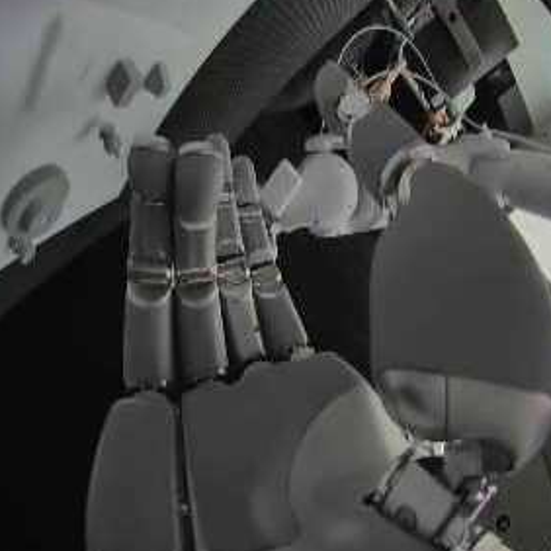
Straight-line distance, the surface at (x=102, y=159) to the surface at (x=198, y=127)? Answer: 20.1 centimetres
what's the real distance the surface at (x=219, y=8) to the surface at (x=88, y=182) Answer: 19.0 centimetres
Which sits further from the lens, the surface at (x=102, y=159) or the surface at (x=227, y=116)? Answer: the surface at (x=227, y=116)
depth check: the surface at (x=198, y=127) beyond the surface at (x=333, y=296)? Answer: no
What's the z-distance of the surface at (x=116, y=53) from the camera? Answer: 12.6 centimetres
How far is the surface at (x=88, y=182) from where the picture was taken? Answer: 23.0 centimetres
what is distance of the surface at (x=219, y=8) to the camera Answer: 16.6 centimetres
